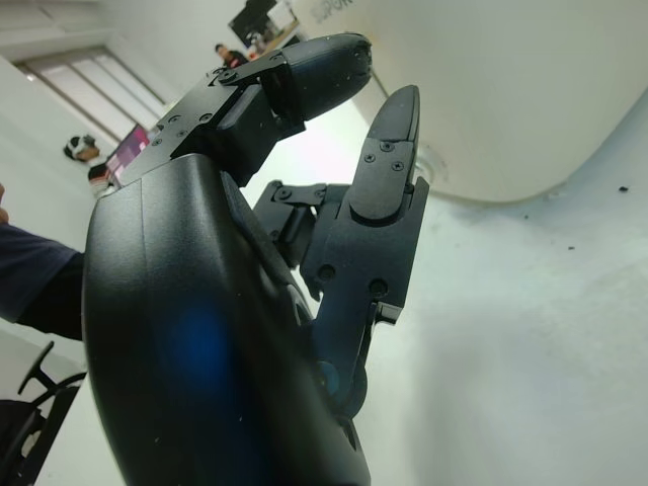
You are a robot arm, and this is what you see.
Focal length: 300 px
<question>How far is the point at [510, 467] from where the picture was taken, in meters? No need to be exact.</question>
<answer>0.10 m</answer>
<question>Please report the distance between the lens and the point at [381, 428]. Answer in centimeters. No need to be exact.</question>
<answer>14 cm</answer>
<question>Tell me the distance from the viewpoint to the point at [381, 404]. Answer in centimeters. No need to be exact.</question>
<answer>14 cm</answer>
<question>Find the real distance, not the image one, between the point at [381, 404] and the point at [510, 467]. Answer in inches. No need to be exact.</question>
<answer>2 in</answer>
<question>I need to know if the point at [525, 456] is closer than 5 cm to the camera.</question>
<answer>No</answer>
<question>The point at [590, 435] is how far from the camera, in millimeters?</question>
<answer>89 mm</answer>
